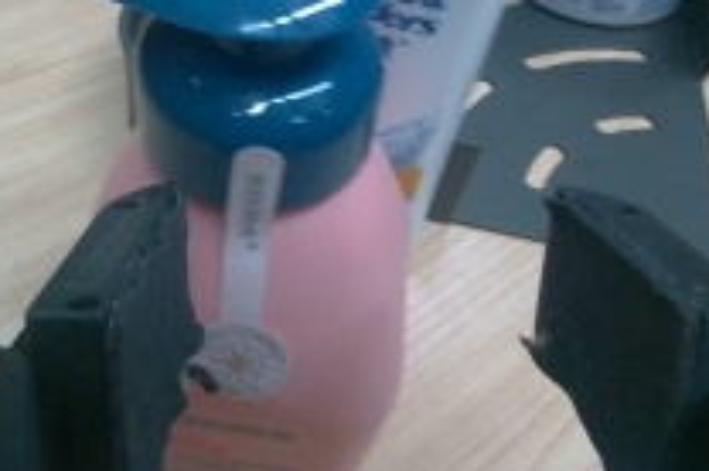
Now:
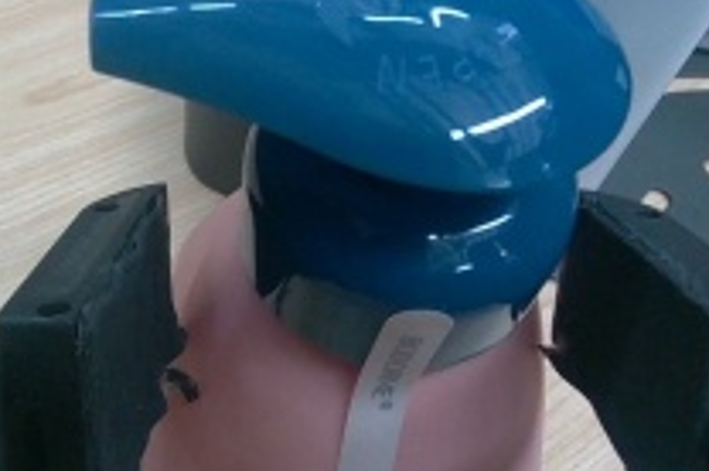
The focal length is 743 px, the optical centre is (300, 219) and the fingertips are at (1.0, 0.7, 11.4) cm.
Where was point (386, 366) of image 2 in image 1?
[245, 207]
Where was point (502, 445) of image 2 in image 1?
[358, 286]
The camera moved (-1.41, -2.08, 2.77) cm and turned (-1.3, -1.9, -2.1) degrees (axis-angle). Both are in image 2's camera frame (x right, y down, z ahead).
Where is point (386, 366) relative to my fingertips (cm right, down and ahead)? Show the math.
Match in image 1: (245, 207)
Lens distortion: small
With the camera's turn undone = (245, 207) rotated by (1.3, 1.9, 2.1) degrees = (270, 189)
Parallax in y = 189 − 366 = -177 px
Pixels from centre = 189 − 219 = -30 px
Depth = (focal length × move down − pixels from centre × move ahead) / parallax = (743 × (-2.08) − (-30) × 2.77) / (-177) = (-1545.44 − (-83.1)) / (-177) = -1462.34 / (-177) = 8.3 cm
Right of the camera = (x − centre x) × depth / focal length = (386 − 300) × 8.3 / 743 = 1.0 cm
Down from the camera = (y − centre y) × depth / focal length = (366 − 219) × 8.3 / 743 = 1.6 cm
From the fingertips = (right, down, depth) − fingertips = (1.0, 1.6, 8.3) − (1.0, 0.7, 11.4) = (0.0, 0.9, -3.1) cm
Between the fingers? maybe
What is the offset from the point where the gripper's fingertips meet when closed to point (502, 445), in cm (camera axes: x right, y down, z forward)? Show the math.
Match in image 1: (358, 286)
Lens distortion: small
With the camera's turn undone = (358, 286) rotated by (1.3, 1.9, 2.1) degrees = (381, 272)
Parallax in y = 272 − 445 = -173 px
Pixels from centre = 272 − 219 = 53 px
Depth = (focal length × move down − pixels from centre × move ahead) / parallax = (743 × (-2.08) − 53 × 2.77) / (-173) = (-1545.44 − 146.81) / (-173) = -1692.25 / (-173) = 9.8 cm
Right of the camera = (x − centre x) × depth / focal length = (502 − 300) × 9.8 / 743 = 2.7 cm
Down from the camera = (y − centre y) × depth / focal length = (445 − 219) × 9.8 / 743 = 3.0 cm
From the fingertips = (right, down, depth) − fingertips = (2.7, 3.0, 9.8) − (1.0, 0.7, 11.4) = (1.7, 2.3, -1.6) cm
Between the fingers? maybe
